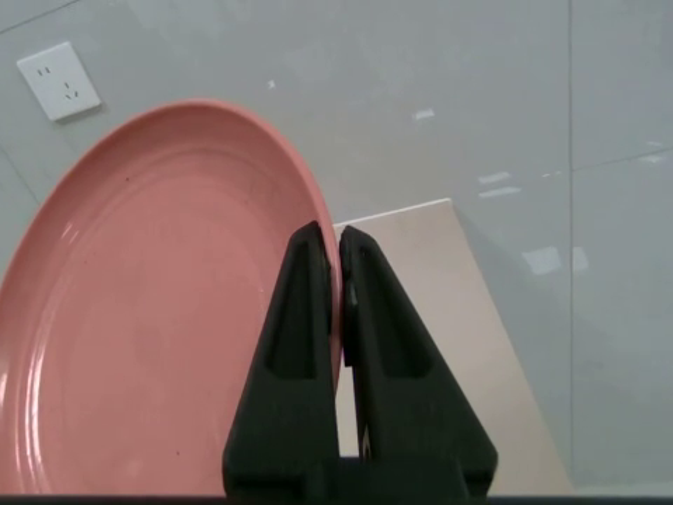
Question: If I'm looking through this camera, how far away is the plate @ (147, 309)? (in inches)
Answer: 6

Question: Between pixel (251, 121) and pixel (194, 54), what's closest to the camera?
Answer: pixel (251, 121)

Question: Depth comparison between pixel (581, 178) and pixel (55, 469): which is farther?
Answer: pixel (581, 178)

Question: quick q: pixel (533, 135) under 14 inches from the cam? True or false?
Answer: false

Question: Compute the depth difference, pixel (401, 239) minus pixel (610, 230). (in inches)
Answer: -3

